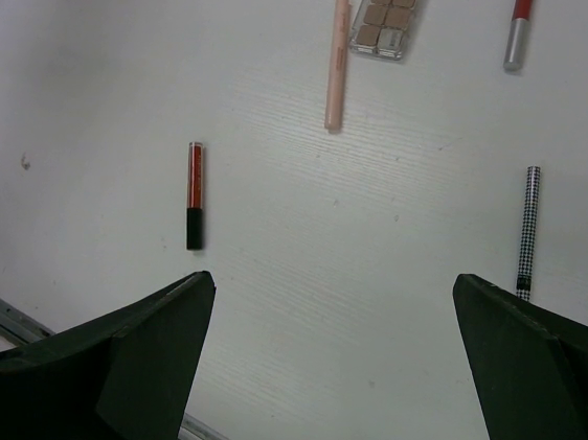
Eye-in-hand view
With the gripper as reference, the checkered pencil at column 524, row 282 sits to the right.
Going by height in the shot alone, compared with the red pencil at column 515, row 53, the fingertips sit lower.
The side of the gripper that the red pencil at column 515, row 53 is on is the right.
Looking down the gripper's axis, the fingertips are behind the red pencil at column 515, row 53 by 23.6 centimeters.
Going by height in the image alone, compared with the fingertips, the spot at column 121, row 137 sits higher.
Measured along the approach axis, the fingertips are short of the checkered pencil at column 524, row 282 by 8.1 centimeters.
